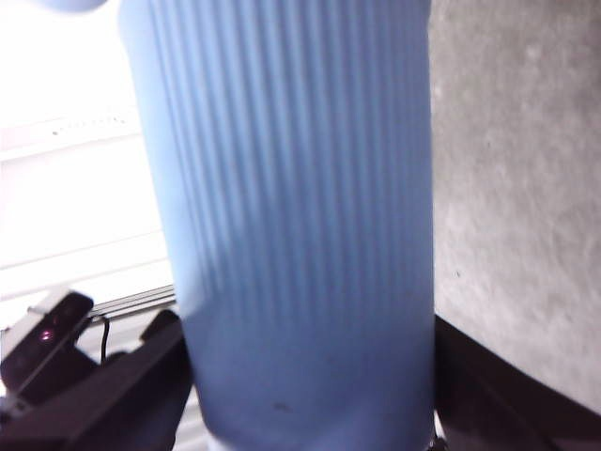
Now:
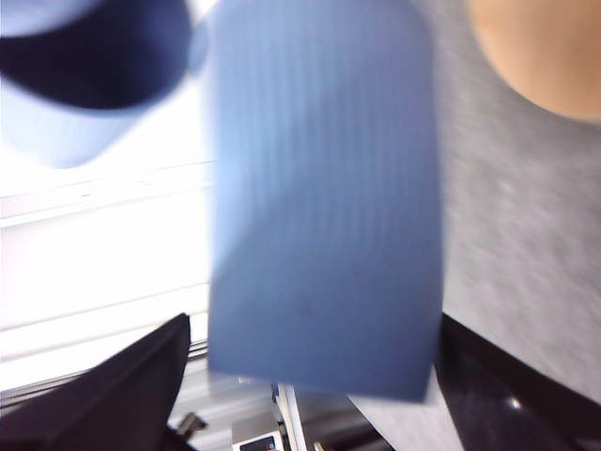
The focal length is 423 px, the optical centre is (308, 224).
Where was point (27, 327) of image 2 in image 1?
[3, 271]
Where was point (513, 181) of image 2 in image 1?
[539, 44]
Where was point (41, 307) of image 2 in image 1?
[16, 251]
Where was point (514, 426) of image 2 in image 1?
on the gripper
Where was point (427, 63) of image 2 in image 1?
moved
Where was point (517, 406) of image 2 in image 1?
on the gripper
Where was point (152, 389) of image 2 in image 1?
on the gripper
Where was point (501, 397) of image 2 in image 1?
on the gripper
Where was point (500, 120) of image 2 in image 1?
out of view
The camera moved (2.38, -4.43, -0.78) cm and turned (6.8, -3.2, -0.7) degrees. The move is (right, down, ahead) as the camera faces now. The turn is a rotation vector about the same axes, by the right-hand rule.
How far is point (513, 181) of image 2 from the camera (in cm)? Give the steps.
Same point in image 1: (539, 44)
Lens distortion: small
Without the rotation = (539, 44) rotated by (-6.8, 3.2, 0.7) degrees = (562, 99)
Disparity in y = 99 - 181 = -82 px
Pixels from centre = 99 - 224 = -125 px
Depth = (focal length × move down - pixels from centre × move ahead) / disparity = (423 × (-4.43) - (-125) × (-0.78)) / (-82) = (-1873.89 - 97.5) / (-82) = -1971.39 / (-82) = 24.0 cm
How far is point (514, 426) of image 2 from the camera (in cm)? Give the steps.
Same point in image 1: it moves with the camera, so can't triangulate
Depth by eye ≈ 8.2 cm
